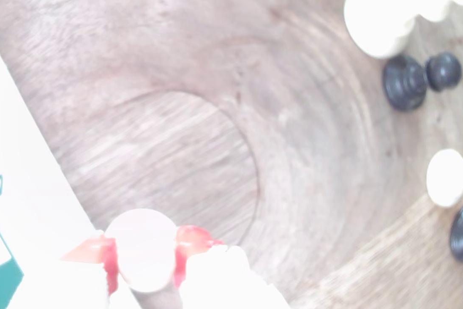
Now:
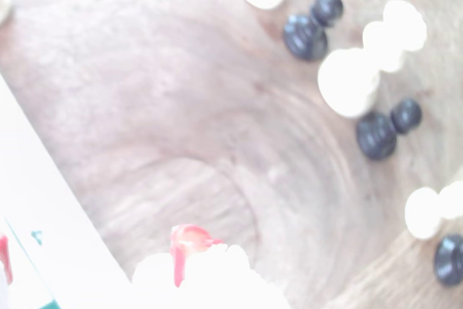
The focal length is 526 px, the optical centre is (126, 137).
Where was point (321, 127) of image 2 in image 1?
[343, 67]
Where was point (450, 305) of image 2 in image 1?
[460, 283]
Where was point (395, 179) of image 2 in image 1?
[419, 135]
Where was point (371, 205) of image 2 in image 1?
[391, 163]
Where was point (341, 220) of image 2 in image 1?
[357, 179]
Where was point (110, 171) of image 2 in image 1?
[89, 106]
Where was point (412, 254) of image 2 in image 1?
[429, 222]
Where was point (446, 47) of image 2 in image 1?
out of view
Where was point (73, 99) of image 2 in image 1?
[50, 16]
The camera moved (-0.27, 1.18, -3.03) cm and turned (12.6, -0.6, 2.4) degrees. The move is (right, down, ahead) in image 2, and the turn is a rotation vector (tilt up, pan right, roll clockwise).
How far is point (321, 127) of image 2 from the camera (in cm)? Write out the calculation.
Match in image 1: (343, 67)
Lens distortion: too large to triangulate
Depth by eye ≈ 17.9 cm
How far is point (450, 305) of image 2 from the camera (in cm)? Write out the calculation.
Match in image 1: (460, 283)
Lens distortion: too large to triangulate
Depth by eye ≈ 16.1 cm
